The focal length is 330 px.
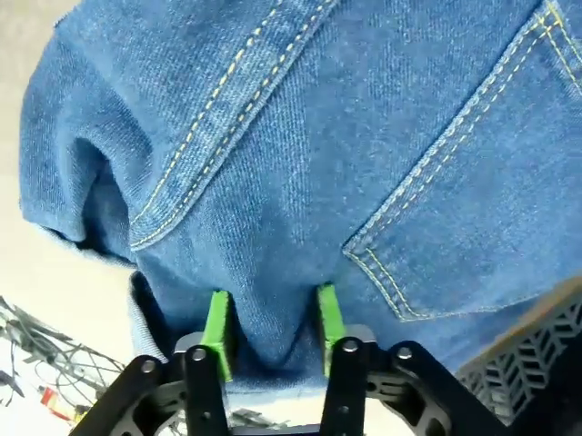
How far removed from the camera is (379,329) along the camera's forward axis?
6.17 inches

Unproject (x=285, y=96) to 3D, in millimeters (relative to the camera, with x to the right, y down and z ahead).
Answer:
(-1, -33, 81)

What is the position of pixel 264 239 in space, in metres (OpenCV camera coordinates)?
(-0.009, 0.004, 0.110)

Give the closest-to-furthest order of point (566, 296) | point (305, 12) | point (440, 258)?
1. point (305, 12)
2. point (440, 258)
3. point (566, 296)

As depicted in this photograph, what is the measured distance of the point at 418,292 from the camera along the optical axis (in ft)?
0.45

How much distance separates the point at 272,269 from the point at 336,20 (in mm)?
84

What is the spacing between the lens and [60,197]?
4.25 inches

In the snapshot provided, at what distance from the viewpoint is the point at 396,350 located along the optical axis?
0.10 m

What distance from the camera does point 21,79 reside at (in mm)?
112

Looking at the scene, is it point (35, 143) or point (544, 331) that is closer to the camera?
point (35, 143)

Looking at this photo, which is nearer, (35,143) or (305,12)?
(305,12)

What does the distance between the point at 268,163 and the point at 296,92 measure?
2.2 centimetres

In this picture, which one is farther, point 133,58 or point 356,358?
point 356,358

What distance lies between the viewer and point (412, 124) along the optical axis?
8.8cm

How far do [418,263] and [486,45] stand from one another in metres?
0.09

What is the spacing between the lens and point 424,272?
12.9 centimetres

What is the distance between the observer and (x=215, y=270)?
0.387 ft

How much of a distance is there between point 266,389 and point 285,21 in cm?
16.0

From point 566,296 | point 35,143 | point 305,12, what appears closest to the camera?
point 305,12

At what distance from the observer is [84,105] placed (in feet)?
0.28

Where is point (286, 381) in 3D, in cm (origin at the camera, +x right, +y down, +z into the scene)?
(-0.2, 7.7, 15.2)

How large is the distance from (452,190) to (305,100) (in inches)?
2.28

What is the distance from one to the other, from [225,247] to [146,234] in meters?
0.03
